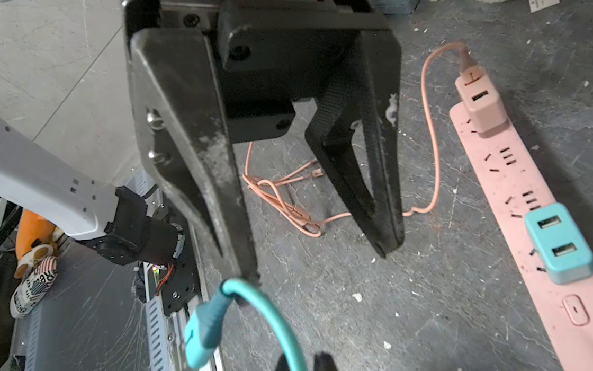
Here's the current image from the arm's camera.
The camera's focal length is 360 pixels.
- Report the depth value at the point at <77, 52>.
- 64.7 cm.
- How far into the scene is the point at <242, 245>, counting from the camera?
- 11.2 cm.
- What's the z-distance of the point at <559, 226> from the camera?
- 22.6 cm.
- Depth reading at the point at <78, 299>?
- 73.3 cm.
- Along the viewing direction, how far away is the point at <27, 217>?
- 87.3 cm.
